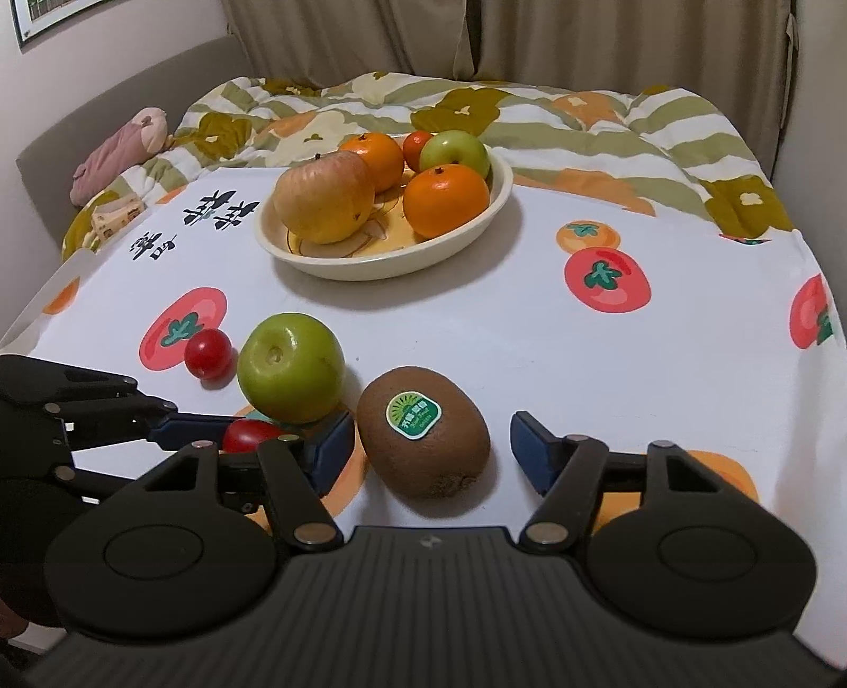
Input: width of the kiwi seen at (x=422, y=431) in mm?
Output: 47
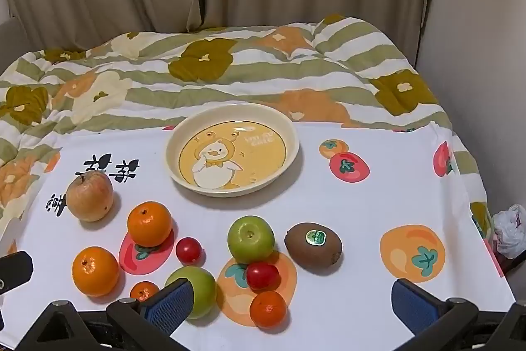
Input: width of the green apple seen at (x=249, y=234) in mm?
Output: 50
